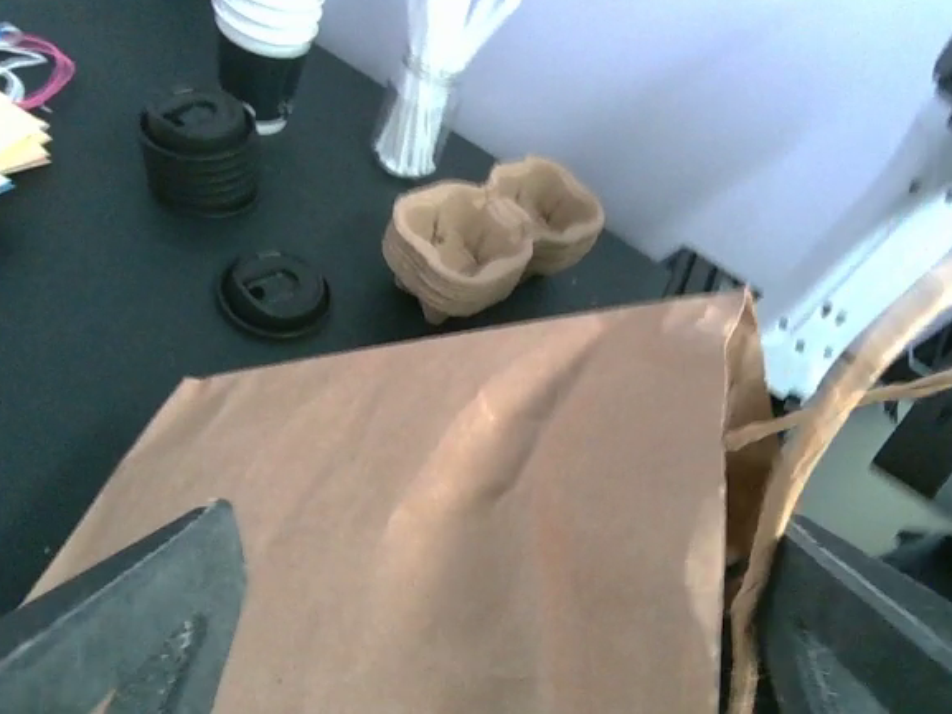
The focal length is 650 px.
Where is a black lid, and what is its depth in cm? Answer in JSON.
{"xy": [271, 292], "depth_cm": 50.1}
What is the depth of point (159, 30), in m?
0.67
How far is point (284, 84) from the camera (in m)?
0.60
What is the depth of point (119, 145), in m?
0.56
